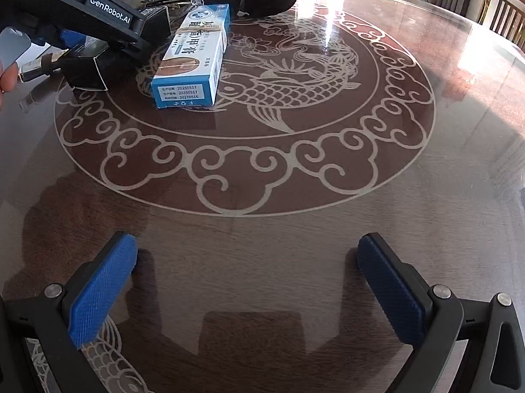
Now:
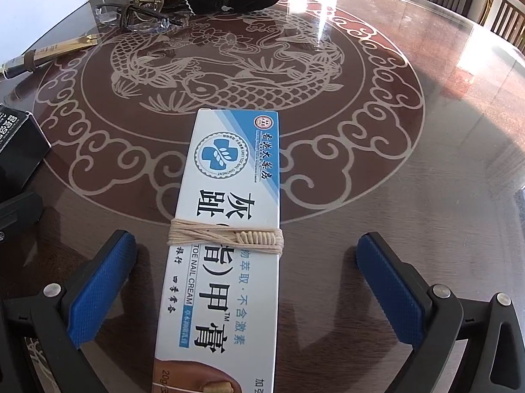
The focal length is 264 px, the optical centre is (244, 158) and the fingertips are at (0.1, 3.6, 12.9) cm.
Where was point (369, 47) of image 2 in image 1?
[379, 48]
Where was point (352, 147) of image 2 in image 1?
[375, 138]
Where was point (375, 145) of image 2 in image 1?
[395, 137]
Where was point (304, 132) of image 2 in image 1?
[330, 125]
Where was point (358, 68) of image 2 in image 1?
[372, 68]
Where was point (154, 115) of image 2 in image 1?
[186, 113]
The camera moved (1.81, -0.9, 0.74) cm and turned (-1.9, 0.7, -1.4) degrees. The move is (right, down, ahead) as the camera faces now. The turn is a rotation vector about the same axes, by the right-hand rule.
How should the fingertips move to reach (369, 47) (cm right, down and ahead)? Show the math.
In image 1: (379, 48)
Lens distortion: too large to triangulate
Depth ≈ 22.3 cm
Right of the camera ≈ 12.3 cm
Down from the camera ≈ -10.9 cm
Offset = (right, down, depth) − fingertips = (12.3, -10.9, 22.3) − (0.1, 3.6, 12.9) = (12.2, -14.5, 9.4) cm
Between the fingers? no
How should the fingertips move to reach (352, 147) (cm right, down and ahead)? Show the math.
In image 1: (375, 138)
Lens distortion: too large to triangulate
Depth ≈ 14.8 cm
Right of the camera ≈ 6.4 cm
Down from the camera ≈ -0.7 cm
Offset = (right, down, depth) − fingertips = (6.4, -0.7, 14.8) − (0.1, 3.6, 12.9) = (6.3, -4.3, 1.9) cm
Between the fingers? no
